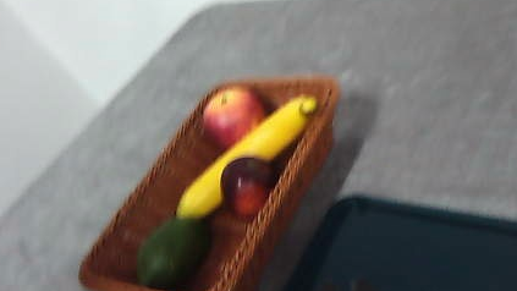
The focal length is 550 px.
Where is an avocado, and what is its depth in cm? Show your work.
Location: (176, 247)
Opposite edges: (138, 254), (207, 254)
Size in pixels = 207 − 138 = 69 px
Actual size ≈ 6.3 cm
Distance from the camera = focal length × actual size / size in pixels = 550 × 6.3 / 69 = 50.2 cm
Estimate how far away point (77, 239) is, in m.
0.684
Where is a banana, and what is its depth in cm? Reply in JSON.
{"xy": [281, 127], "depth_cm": 57.0}
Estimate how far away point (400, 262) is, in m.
0.481
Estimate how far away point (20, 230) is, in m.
0.745
